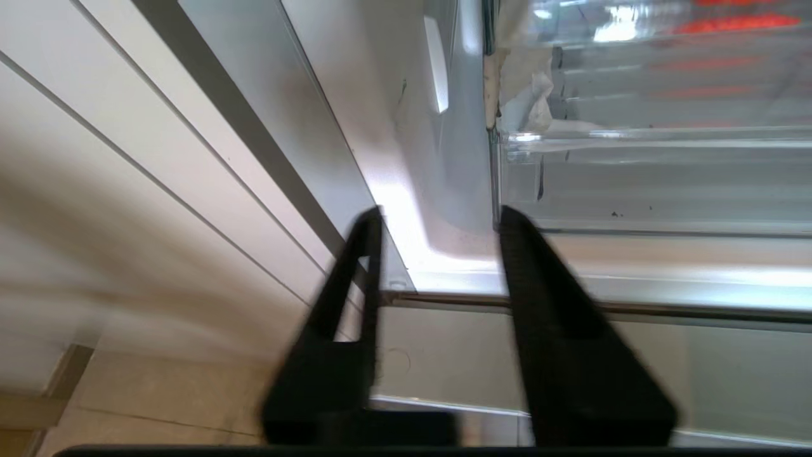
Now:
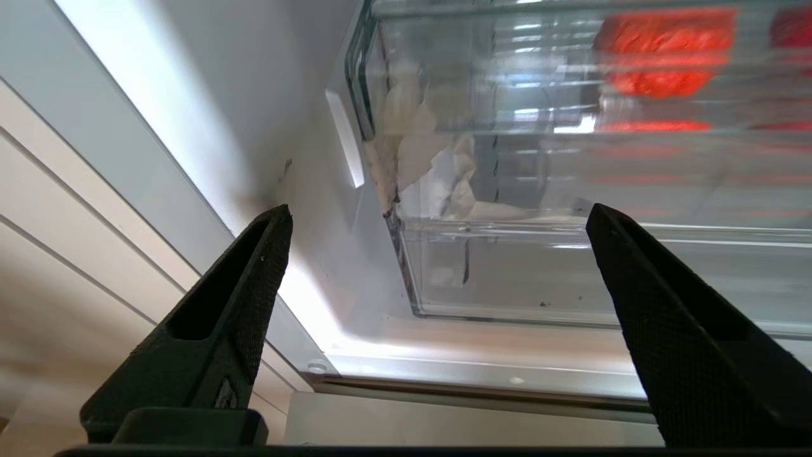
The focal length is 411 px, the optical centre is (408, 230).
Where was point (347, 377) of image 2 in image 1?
[423, 293]
